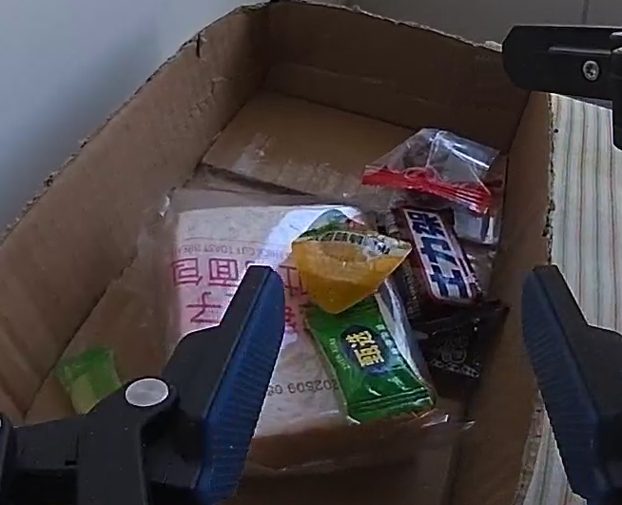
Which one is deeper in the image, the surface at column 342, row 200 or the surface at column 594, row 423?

surface at column 342, row 200

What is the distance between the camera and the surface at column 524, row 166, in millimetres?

259

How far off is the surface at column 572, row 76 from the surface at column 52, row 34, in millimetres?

209

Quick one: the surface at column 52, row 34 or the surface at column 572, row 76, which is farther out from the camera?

surface at column 52, row 34

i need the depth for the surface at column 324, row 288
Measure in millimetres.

189

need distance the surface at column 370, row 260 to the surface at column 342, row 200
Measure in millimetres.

91

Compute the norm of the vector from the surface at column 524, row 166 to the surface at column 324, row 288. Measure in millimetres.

129

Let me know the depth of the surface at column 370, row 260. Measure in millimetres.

193

